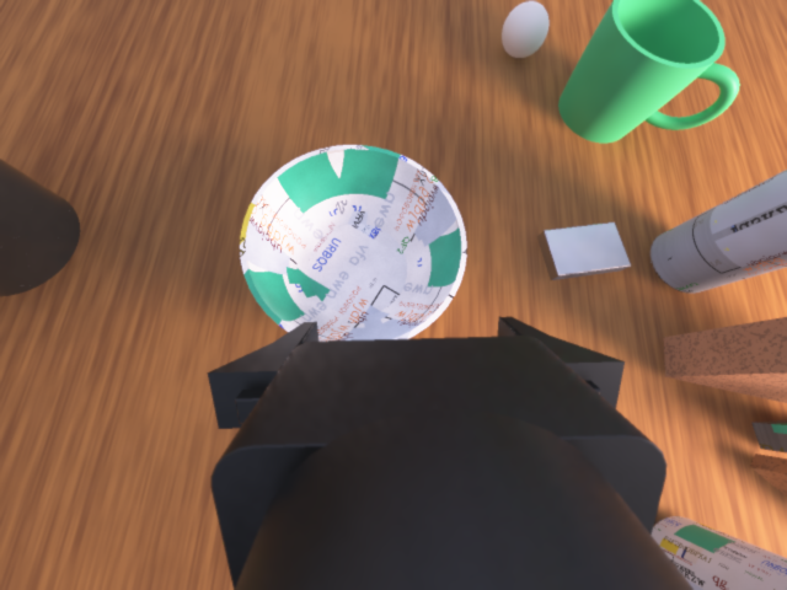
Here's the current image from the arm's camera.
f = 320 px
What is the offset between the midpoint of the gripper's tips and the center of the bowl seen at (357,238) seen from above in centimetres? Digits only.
6.4
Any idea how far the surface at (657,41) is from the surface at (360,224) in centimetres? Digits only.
28.8
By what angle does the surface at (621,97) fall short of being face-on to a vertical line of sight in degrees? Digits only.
85
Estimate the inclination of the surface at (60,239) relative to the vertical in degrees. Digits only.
0
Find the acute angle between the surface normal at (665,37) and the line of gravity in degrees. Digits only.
86
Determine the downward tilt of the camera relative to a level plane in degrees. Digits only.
73
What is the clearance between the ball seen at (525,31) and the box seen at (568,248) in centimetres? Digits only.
17.4
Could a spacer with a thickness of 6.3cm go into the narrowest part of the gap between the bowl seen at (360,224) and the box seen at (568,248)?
Yes
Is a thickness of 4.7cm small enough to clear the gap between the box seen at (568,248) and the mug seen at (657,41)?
Yes
